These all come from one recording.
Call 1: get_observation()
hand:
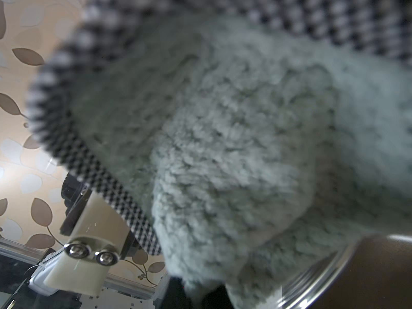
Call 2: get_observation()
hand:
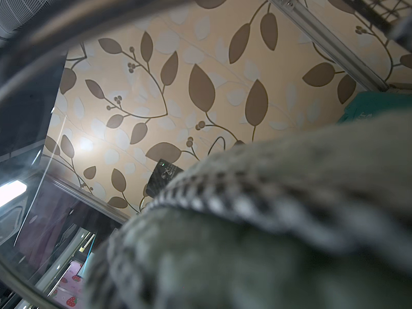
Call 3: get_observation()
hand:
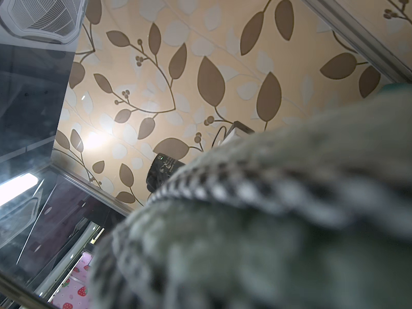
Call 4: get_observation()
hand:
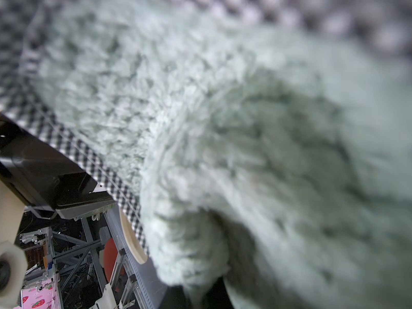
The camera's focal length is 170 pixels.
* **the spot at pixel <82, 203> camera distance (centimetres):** 17
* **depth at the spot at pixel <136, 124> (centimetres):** 7
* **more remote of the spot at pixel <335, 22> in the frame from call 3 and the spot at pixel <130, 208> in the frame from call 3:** spot at pixel <130, 208> in the frame from call 3
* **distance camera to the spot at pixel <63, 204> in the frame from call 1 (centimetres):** 66
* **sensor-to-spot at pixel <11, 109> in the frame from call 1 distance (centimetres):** 54
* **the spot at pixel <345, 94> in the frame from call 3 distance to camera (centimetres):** 59
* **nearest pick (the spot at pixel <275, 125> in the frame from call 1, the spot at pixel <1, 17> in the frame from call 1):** spot at pixel <275, 125> in the frame from call 1
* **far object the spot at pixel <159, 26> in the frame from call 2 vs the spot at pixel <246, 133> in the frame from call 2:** spot at pixel <246, 133> in the frame from call 2
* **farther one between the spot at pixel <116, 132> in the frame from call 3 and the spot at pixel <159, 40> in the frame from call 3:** spot at pixel <116, 132> in the frame from call 3
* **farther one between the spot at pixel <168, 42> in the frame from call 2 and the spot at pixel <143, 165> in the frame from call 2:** spot at pixel <143, 165> in the frame from call 2
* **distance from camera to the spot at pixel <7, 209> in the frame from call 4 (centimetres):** 13
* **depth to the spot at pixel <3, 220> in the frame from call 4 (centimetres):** 12
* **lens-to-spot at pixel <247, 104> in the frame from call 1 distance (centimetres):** 6
